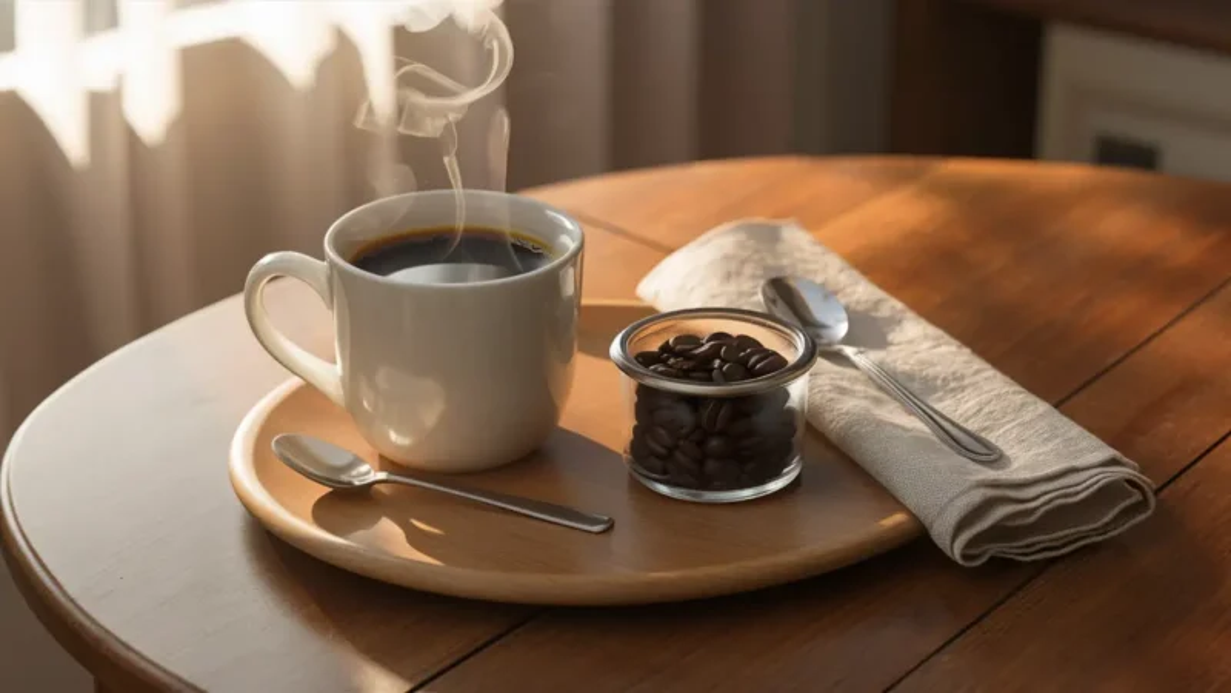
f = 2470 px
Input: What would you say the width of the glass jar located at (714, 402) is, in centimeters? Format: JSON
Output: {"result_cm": 7.8}
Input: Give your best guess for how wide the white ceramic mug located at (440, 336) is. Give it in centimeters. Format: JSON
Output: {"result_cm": 12.9}
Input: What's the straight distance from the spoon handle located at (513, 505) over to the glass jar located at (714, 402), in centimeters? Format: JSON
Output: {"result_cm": 8.6}
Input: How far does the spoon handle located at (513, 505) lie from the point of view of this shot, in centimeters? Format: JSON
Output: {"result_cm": 94.0}
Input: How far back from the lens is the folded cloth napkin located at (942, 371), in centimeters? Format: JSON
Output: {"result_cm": 103.9}
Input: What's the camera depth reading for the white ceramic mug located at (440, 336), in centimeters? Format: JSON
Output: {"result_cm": 93.8}
